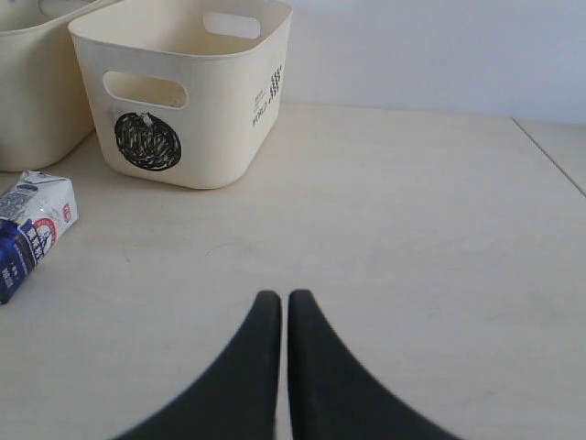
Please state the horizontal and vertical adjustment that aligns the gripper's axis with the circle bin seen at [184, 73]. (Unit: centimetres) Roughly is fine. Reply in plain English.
9 centimeters to the left and 4 centimeters up to line up with the circle bin seen at [184, 73].

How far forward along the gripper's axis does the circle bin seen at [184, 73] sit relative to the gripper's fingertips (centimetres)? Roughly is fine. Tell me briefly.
It's 29 centimeters.

